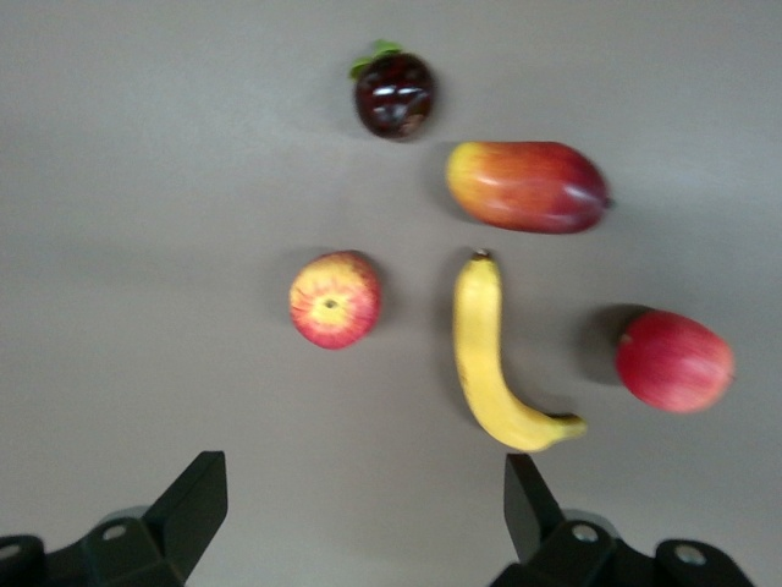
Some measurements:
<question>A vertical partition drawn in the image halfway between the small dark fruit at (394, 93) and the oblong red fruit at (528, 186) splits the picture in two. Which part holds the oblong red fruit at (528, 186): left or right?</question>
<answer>Right.</answer>
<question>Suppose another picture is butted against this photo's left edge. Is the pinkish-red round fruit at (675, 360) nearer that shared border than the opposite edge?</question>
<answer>No.</answer>
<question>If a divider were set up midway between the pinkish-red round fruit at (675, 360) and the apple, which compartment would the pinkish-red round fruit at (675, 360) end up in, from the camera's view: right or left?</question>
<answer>Right.</answer>
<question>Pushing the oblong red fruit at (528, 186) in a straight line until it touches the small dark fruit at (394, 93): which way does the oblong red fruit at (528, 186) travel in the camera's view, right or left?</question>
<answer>Left.</answer>
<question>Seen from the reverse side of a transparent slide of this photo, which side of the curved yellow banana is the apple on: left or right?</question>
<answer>Right.</answer>
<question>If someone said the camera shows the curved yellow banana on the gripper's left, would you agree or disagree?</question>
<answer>Disagree.</answer>
